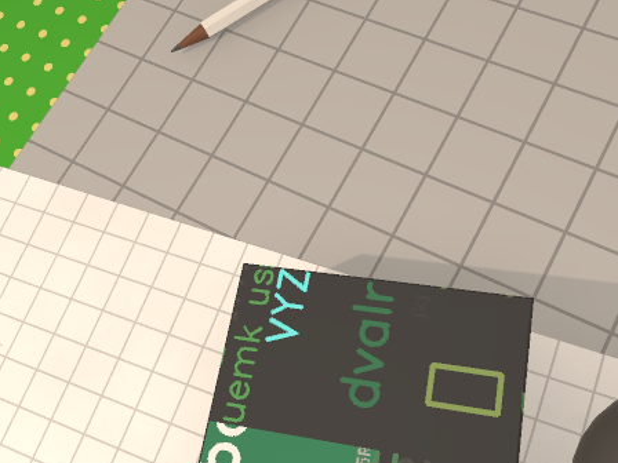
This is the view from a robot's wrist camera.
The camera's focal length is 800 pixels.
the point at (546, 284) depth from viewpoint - 27.2 centimeters
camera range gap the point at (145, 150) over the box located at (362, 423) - 9.3 centimeters
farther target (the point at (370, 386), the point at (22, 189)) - the point at (22, 189)
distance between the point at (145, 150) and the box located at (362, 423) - 15.1 centimeters
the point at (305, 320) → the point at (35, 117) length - 104.8 centimeters
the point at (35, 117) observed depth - 119.0 centimeters
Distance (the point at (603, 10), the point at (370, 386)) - 17.7 centimeters
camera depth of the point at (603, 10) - 30.8 centimeters
